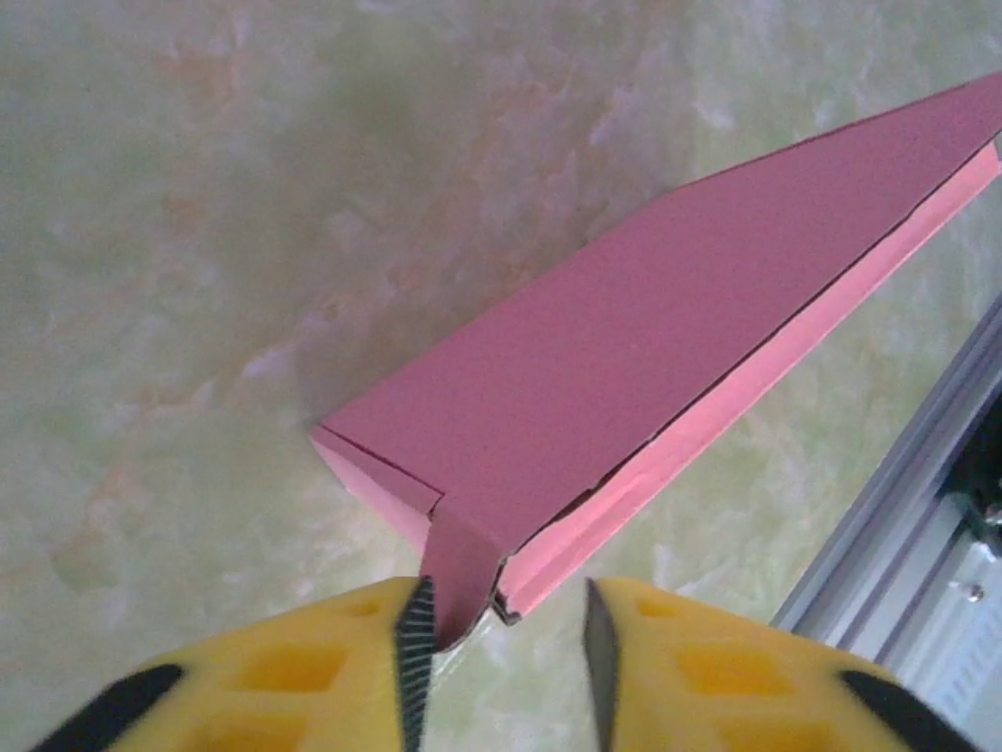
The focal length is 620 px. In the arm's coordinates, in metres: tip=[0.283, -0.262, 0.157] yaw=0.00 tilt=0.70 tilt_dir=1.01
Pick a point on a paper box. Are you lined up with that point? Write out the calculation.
Paper box: pixel (517, 445)
Spot straight below the gripper: (505, 566)
Error right in the image ~ 0.013 m
Error up in the image ~ 0.017 m
Image right, in the arm's axes = (cos(yaw), sin(yaw)) = (cos(0.00), sin(0.00)) = (1.000, 0.000)
Image up, in the arm's axes = (-sin(yaw), cos(yaw)) = (0.000, 1.000)
Move = error right * image right + error up * image up = 0.013 * (1.000, 0.000) + 0.017 * (0.000, 1.000) = (0.013, 0.017) m
Goal = tip + move = (0.283, -0.262) + (0.013, 0.017) = (0.296, -0.245) m
Length of the move = sqrt(0.013**2 + 0.017**2) = 0.021 m
Lined up (within 0.02 m)? 0.021 >= 0.02, so no
